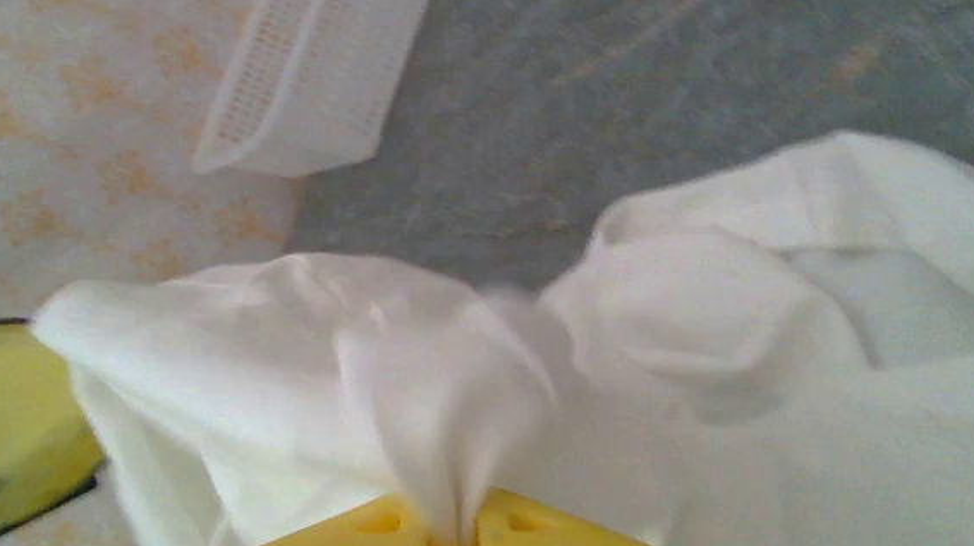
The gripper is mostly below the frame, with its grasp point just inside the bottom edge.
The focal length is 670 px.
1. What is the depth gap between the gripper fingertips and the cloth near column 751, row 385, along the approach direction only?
Close to 0.121 meters.
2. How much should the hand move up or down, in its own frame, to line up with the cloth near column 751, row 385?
Move the gripper 0.065 meters down.
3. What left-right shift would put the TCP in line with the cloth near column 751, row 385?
0.102 meters right.
